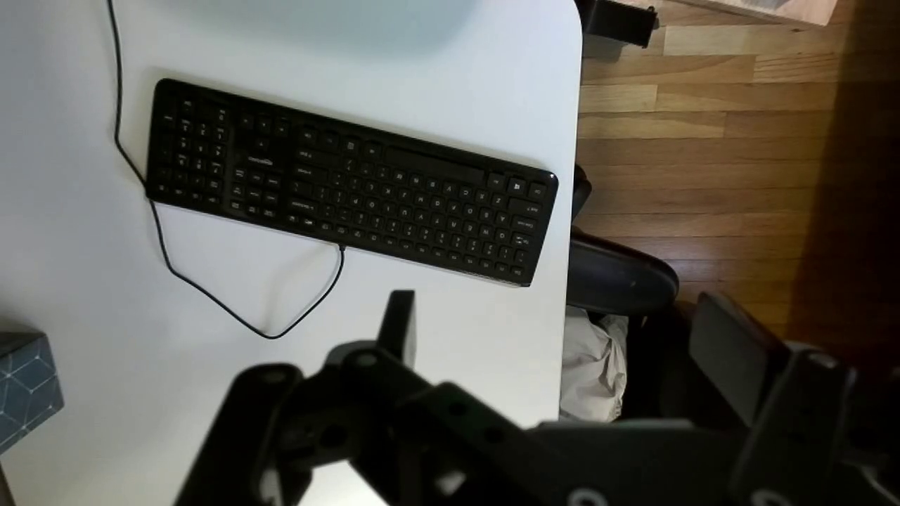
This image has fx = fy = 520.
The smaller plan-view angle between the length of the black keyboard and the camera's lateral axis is 13 deg.
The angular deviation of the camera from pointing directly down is 18 deg.
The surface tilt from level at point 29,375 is 80 deg.
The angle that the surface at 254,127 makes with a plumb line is 88 deg.
